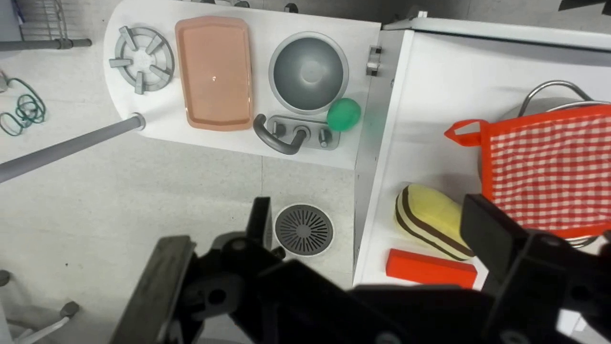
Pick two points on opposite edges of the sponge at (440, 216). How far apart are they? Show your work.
Physical size ≈ 4.9 cm
Edges: (424, 243), (451, 200)
Apparent size = √((451 - 424)² + (243 - 200)²) = 51 px
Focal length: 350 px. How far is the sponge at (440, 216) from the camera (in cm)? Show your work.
Distance from the camera = focal length · physical size / apparent size = 350 · 4.9 / 51 = 33.6 cm
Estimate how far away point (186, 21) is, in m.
0.70
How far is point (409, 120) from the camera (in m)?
0.34
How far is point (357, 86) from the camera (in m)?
0.71
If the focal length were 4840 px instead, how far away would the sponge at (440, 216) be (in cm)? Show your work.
Distance from the camera = focal length · physical size / apparent size = 4840 · 4.9 / 51 = 465.0 cm
